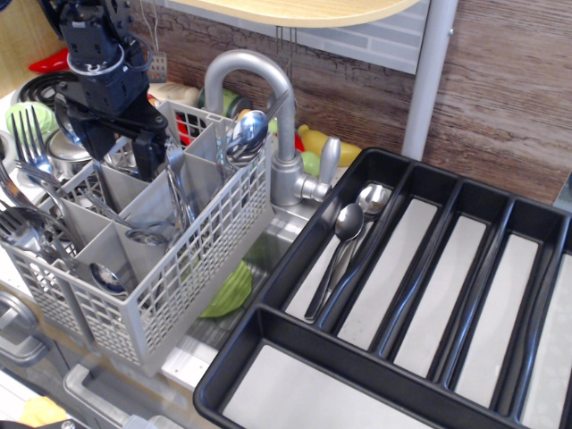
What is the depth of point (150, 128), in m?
0.42
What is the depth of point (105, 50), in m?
0.38
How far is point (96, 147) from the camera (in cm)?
47.7
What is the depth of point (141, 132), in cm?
43.1
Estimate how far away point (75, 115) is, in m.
0.44
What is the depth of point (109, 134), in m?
0.49
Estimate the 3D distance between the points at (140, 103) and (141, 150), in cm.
3.7
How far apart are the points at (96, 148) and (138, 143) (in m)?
0.07
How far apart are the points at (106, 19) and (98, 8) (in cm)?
0.9
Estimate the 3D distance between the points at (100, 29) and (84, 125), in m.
0.11
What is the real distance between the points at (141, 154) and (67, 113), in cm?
7.2
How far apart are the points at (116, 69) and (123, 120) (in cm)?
4.4
